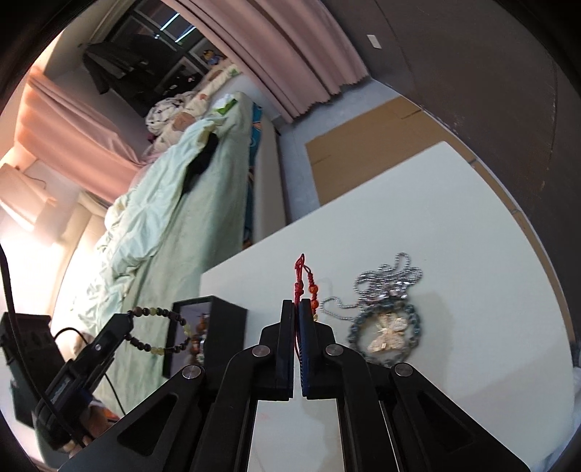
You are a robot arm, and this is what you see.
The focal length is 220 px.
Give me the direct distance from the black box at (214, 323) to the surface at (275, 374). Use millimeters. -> 187 millimetres
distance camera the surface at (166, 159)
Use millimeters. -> 1057 millimetres
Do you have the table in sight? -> Yes
